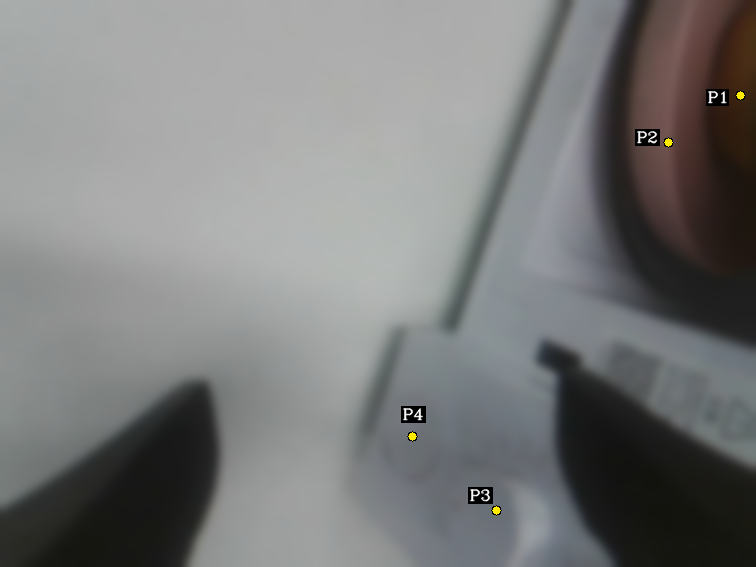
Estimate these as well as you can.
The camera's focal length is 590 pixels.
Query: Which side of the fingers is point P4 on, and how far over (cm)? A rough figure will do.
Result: right: 2 centimetres
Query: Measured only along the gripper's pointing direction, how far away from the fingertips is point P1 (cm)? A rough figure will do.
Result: 21 centimetres
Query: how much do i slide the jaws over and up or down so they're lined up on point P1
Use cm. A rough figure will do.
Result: right: 19 centimetres, then up: 4 centimetres
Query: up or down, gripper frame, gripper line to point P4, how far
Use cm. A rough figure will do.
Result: down: 10 centimetres
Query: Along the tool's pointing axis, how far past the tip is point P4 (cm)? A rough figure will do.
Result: 13 centimetres
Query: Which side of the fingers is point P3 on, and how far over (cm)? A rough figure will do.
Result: right: 5 centimetres
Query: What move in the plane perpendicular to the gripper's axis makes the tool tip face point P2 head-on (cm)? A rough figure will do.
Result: right: 13 centimetres, then up: 3 centimetres
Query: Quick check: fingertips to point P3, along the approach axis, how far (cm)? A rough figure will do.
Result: 7 centimetres
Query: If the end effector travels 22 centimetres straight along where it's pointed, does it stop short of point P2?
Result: no
